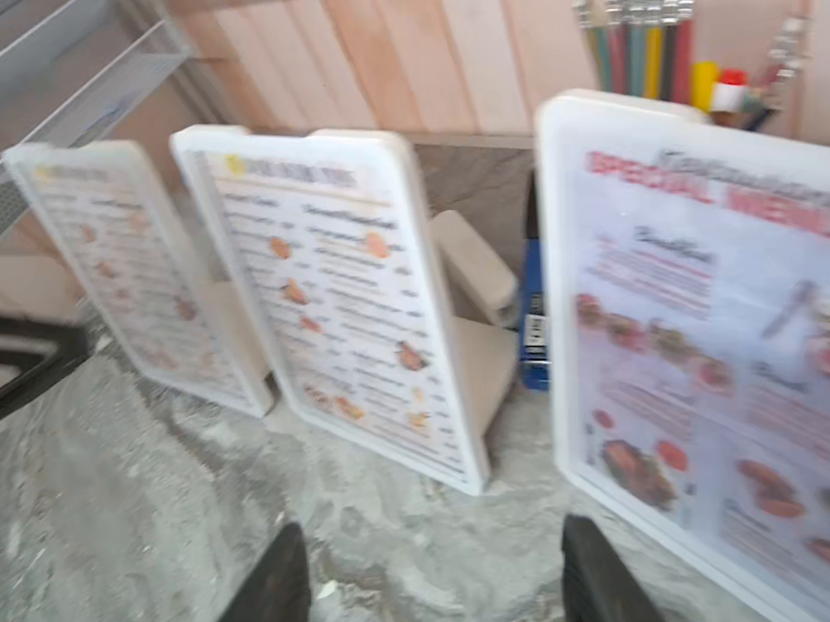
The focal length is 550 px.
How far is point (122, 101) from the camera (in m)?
0.623
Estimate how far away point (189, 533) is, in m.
0.407
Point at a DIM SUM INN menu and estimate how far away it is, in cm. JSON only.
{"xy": [315, 220], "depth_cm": 28.2}
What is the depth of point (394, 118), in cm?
65.6
